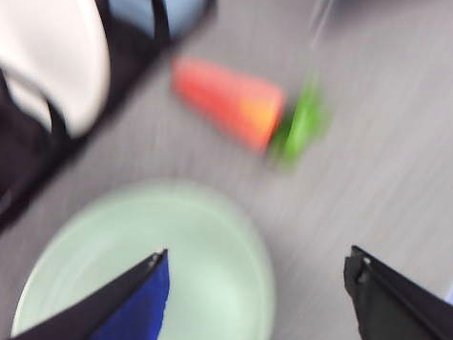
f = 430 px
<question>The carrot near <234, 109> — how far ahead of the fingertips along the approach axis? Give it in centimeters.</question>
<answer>Around 29.9 cm to go.</answer>
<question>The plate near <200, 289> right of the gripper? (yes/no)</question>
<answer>no</answer>
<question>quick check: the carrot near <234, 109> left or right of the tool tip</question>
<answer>left</answer>
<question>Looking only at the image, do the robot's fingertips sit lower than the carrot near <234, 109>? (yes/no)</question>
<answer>Yes.</answer>
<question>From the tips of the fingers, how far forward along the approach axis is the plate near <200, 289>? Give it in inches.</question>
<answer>Roughly 7.3 in ahead of the tips.</answer>
